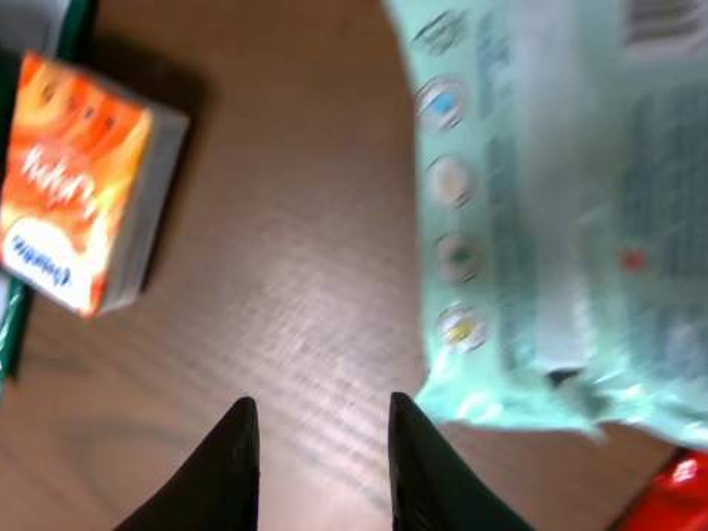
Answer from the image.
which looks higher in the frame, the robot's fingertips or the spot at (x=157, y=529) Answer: the robot's fingertips
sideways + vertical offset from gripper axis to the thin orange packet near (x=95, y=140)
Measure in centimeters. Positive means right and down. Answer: [-6.8, -4.5]
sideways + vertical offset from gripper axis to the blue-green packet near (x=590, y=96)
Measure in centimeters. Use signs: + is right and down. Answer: [6.3, -6.1]
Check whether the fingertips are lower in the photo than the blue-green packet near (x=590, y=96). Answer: yes
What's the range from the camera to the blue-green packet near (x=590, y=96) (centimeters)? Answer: 11.0
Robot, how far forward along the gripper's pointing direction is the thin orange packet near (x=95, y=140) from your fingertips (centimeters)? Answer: 7.6
